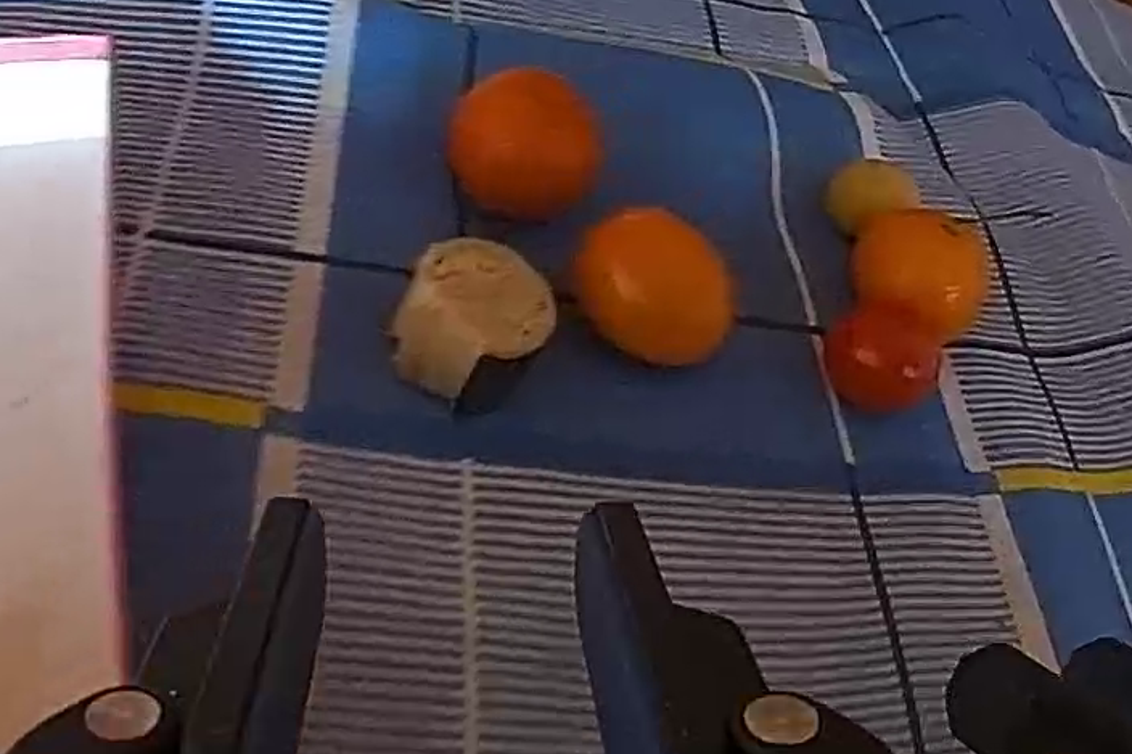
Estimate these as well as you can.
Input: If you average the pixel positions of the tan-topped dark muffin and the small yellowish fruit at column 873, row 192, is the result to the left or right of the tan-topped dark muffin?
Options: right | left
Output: right
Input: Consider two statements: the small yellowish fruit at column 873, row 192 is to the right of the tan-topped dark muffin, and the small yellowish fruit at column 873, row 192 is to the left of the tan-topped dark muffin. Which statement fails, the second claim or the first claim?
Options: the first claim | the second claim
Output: the second claim
